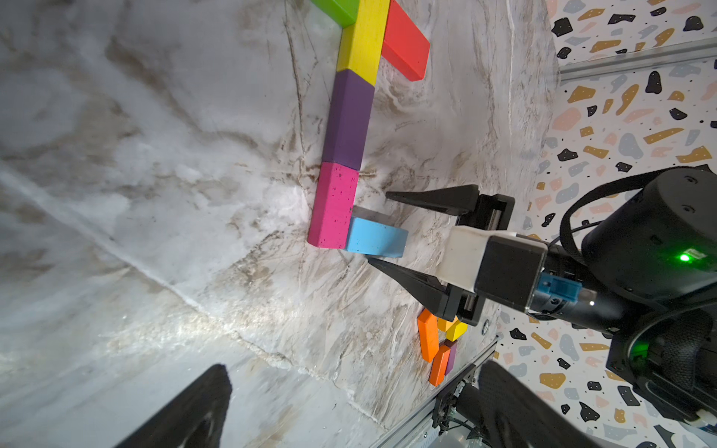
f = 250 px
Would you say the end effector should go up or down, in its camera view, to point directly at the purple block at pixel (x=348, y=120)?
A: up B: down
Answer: A: up
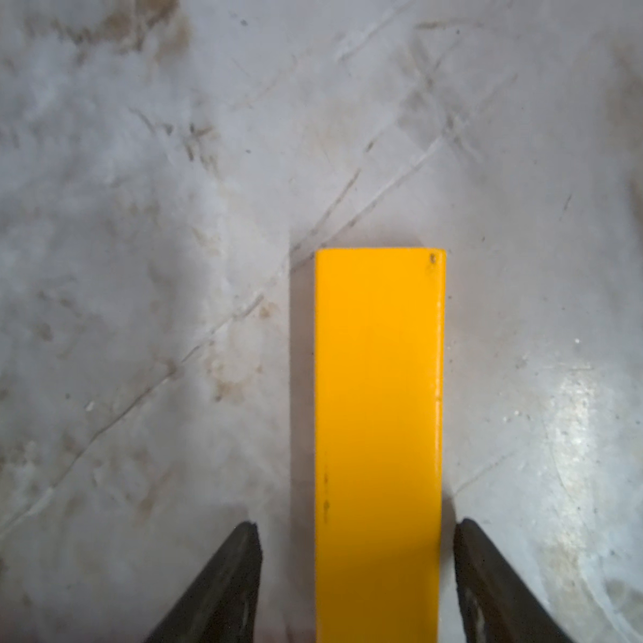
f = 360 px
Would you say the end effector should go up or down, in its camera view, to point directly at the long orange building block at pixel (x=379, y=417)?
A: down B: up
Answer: B: up
